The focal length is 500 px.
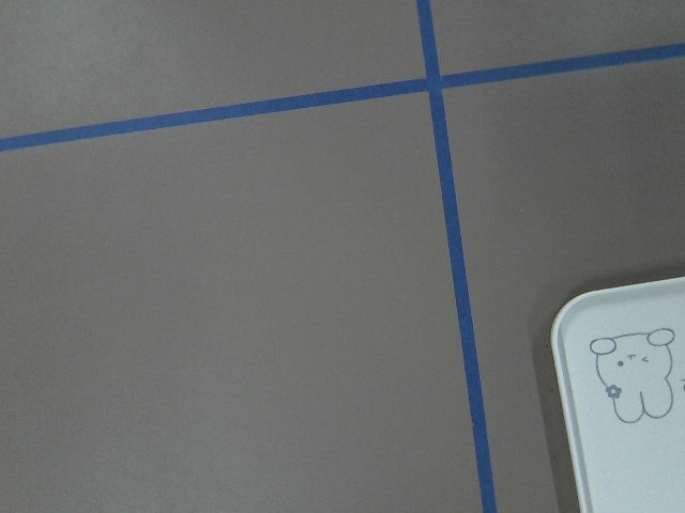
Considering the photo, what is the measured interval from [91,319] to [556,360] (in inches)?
13.56

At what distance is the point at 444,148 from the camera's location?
0.368m

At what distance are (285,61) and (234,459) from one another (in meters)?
0.302

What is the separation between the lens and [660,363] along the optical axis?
35.5 centimetres

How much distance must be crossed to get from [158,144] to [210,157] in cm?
4.1

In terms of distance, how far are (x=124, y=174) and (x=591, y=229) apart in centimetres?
35.1

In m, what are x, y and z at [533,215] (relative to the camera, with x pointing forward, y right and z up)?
(0.364, 0.139, 0.032)

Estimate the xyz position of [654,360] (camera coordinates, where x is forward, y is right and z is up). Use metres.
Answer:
(0.355, 0.223, -0.073)

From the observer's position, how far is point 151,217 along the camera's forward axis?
38.0 centimetres

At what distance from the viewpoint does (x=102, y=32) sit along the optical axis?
386 mm

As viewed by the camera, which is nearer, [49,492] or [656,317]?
[656,317]

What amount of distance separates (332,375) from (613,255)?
0.223 m

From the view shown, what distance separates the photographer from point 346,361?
0.369m

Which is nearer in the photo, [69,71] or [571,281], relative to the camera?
[571,281]

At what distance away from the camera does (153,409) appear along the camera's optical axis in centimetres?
37.6

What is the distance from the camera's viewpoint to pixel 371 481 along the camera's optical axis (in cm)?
36.6

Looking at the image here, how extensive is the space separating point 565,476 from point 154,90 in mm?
419

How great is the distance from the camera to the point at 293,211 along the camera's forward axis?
0.374 meters

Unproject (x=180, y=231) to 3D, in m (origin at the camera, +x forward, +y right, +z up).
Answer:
(0.378, -0.124, 0.021)

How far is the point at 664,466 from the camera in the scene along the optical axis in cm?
35.3

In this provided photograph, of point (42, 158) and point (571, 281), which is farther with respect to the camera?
point (42, 158)
